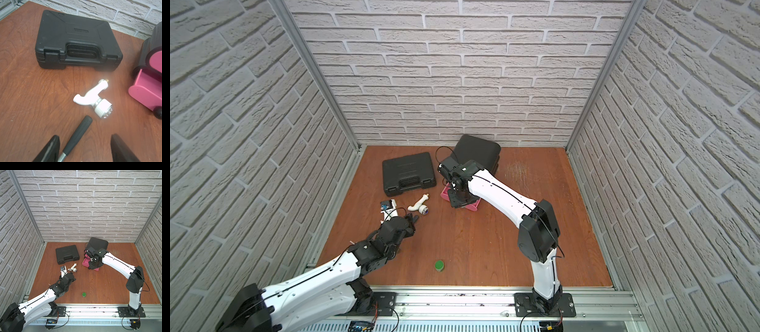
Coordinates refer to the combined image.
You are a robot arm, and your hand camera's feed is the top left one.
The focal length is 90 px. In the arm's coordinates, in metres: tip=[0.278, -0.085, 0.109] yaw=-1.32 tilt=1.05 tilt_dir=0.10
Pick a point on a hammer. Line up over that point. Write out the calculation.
Hammer: at (78, 132)
Where the gripper would land: (74, 141)
Offset right in the image ≈ 0.009 m
Offset up in the image ≈ 0.013 m
Image right, in the arm's axes = (cos(yaw), sin(yaw)) = (cos(-1.32), sin(-1.32)) = (0.248, -0.969)
Image up, in the arm's axes = (-sin(yaw), cos(yaw)) = (0.969, 0.248)
Move = offset right · image right + offset up · image up = 0.009 · (0.248, -0.969) + 0.013 · (0.969, 0.248) = (0.015, -0.005) m
New position = tip + move = (0.278, -0.085) + (0.015, -0.005) = (0.293, -0.090) m
Length of the move = √(0.015² + (-0.005)²) = 0.016 m
Lined up before moving (within 0.02 m)? 0.016 < 0.02, so yes
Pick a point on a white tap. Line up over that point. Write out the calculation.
White tap: at (93, 98)
Where the gripper would land: (74, 141)
Offset right in the image ≈ 0.038 m
Offset up in the image ≈ 0.079 m
Image right, in the arm's axes = (cos(yaw), sin(yaw)) = (cos(-1.32), sin(-1.32)) = (0.248, -0.969)
Image up, in the arm's axes = (-sin(yaw), cos(yaw)) = (0.969, 0.248)
Move = offset right · image right + offset up · image up = 0.038 · (0.248, -0.969) + 0.079 · (0.969, 0.248) = (0.086, -0.017) m
New position = tip + move = (0.278, -0.085) + (0.086, -0.017) = (0.364, -0.102) m
Length of the move = √(0.086² + (-0.017)²) = 0.088 m
Lined up before moving (within 0.02 m)? 0.088 ≥ 0.02, so no
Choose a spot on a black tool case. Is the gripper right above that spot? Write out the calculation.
Black tool case: at (77, 38)
Where the gripper would land: (74, 141)
Offset right in the image ≈ -0.012 m, ignoring height (the point only appears right of the landing spot because of the viewpoint)
Offset up in the image ≈ 0.225 m
Image right, in the arm's axes = (cos(yaw), sin(yaw)) = (cos(-1.32), sin(-1.32)) = (0.248, -0.969)
Image up, in the arm's axes = (-sin(yaw), cos(yaw)) = (0.969, 0.248)
Move = offset right · image right + offset up · image up = -0.012 · (0.248, -0.969) + 0.225 · (0.969, 0.248) = (0.215, 0.067) m
New position = tip + move = (0.278, -0.085) + (0.215, 0.067) = (0.493, -0.018) m
Length of the move = √(0.215² + 0.067²) = 0.225 m
Lined up (within 0.02 m)? 0.225 ≥ 0.02, so no
